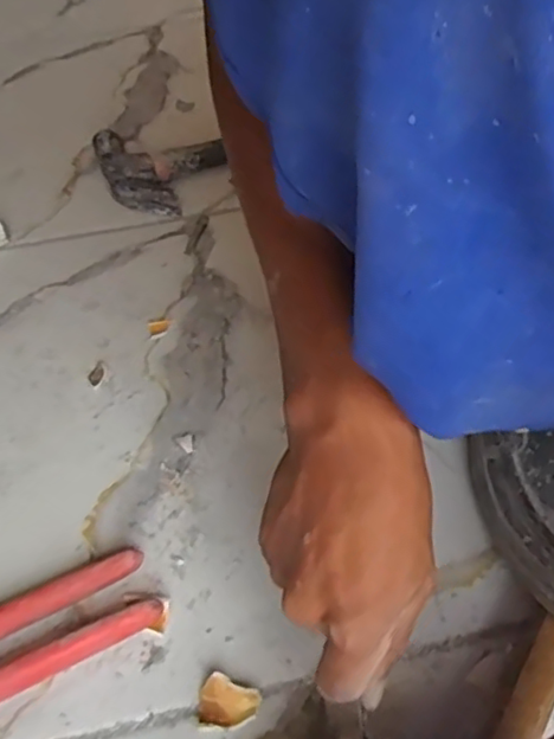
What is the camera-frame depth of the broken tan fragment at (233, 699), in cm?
34.8
